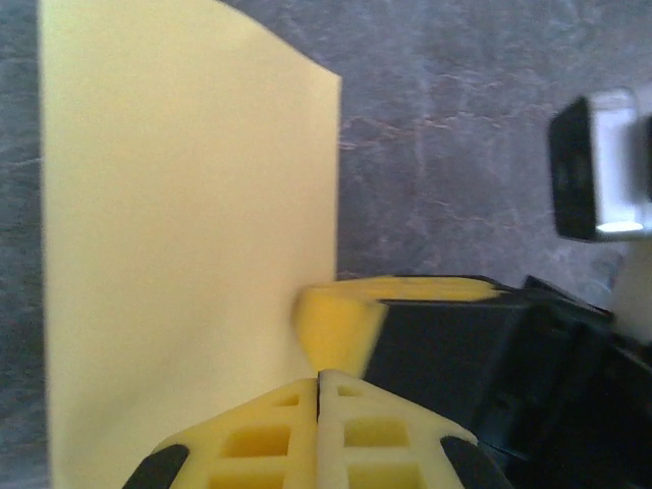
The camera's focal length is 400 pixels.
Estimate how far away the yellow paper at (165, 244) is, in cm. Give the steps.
Physical size ~ 8.8 cm
Endpoints: (45, 244), (334, 244)
Apparent size = 334 - 45 = 289 px
Distance = focal length * physical size / apparent size = 400 * 8.8 / 289 = 12.2 cm
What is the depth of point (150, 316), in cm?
11.2
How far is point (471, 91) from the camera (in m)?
0.19
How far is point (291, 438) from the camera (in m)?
0.06
